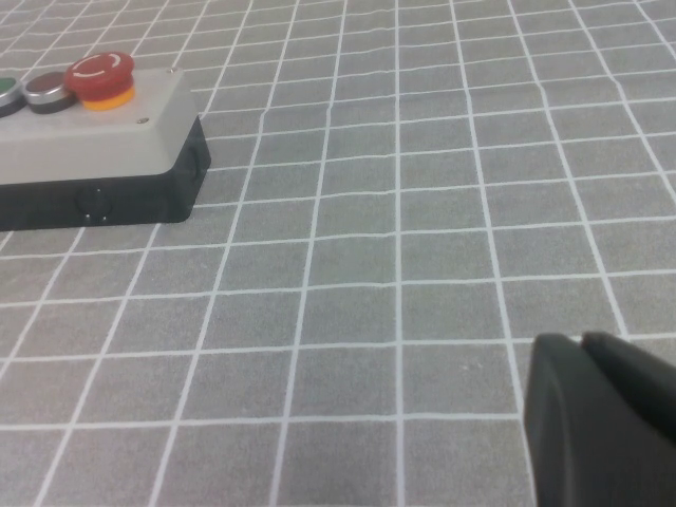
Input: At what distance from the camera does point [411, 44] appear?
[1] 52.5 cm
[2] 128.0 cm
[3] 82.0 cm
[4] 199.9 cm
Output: 1
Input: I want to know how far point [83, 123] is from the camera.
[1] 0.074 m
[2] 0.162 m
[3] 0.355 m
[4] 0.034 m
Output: 3
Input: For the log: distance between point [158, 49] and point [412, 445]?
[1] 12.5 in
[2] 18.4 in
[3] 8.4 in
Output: 2
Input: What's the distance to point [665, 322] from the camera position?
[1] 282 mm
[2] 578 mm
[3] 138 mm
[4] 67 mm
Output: 1
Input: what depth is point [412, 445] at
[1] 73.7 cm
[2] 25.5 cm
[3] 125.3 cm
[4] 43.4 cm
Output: 2
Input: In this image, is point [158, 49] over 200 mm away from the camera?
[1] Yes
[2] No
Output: 1
